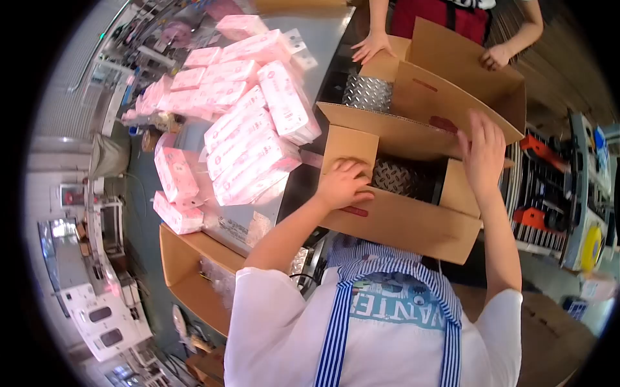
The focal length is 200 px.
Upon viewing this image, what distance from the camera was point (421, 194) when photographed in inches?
31.12

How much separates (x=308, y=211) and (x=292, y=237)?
0.067 metres

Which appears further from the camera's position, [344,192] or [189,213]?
[189,213]

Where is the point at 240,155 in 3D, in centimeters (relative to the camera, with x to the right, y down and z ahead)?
(-24.0, -12.4, 49.8)

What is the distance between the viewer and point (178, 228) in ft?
1.902

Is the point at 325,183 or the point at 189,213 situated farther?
the point at 189,213

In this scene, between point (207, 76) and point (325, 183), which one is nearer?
point (325, 183)

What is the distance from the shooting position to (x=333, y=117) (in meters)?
0.474

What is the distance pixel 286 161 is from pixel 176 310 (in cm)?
341.1

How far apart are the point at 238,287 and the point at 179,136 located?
1.734 metres

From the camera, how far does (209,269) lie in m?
0.891

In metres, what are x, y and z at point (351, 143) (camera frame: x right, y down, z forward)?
(0.058, -0.146, 0.482)

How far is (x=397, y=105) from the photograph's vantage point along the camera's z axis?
2.298 feet

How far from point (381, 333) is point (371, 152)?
40.9 centimetres

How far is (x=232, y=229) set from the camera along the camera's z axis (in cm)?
66.2

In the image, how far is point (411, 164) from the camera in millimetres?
790

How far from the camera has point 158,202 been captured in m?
0.617

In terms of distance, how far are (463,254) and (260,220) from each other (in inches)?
24.48

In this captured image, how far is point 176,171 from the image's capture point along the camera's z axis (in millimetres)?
629

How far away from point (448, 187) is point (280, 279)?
42.7cm

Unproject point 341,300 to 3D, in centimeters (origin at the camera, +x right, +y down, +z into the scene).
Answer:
(1.7, 13.1, 24.0)
